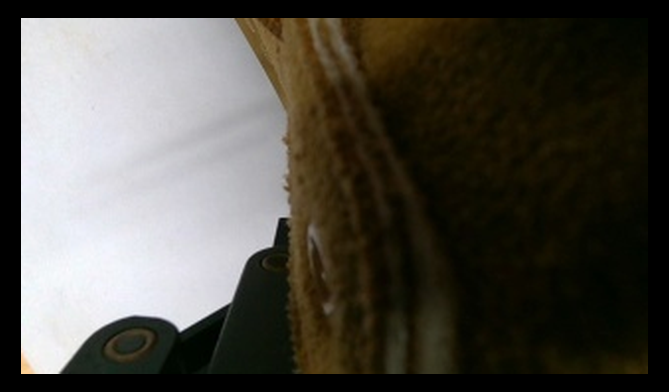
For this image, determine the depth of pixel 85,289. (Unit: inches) 7.4 inches
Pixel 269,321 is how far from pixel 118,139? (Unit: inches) 5.2 inches
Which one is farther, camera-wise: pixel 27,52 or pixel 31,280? Pixel 31,280
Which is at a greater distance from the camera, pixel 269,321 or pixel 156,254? Pixel 156,254
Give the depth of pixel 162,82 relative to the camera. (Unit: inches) 6.4 inches
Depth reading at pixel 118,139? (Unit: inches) 6.7 inches
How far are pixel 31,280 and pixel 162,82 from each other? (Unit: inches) 4.2 inches
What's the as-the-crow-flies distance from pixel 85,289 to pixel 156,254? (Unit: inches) 1.5 inches
